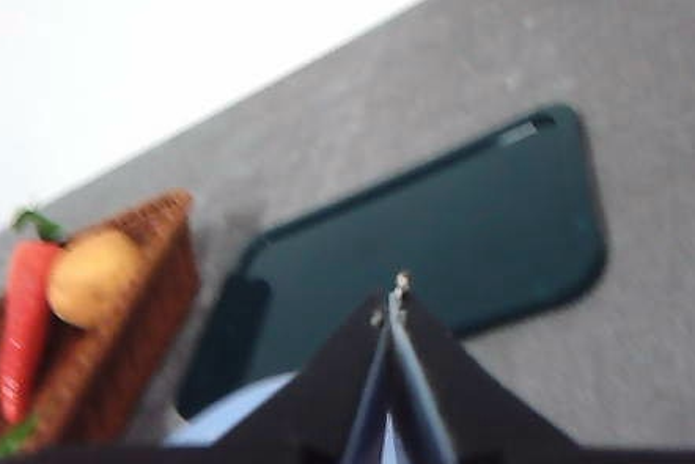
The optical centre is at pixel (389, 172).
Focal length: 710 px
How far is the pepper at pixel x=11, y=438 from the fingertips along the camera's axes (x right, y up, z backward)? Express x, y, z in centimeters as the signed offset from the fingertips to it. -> (-24.6, -14.7, -33.0)
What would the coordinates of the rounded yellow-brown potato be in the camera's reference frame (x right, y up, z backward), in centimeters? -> (-20.7, -6.6, -50.9)
